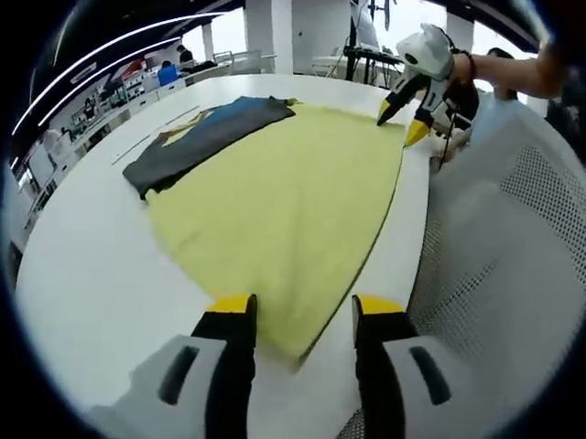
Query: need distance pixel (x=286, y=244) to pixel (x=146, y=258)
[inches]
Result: 5.2 inches
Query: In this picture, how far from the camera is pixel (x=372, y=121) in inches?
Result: 11.7 inches
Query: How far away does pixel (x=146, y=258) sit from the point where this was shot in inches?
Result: 5.2 inches
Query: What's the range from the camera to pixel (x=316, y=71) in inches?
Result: 91.4 inches
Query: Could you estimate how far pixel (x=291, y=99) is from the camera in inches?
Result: 13.6 inches
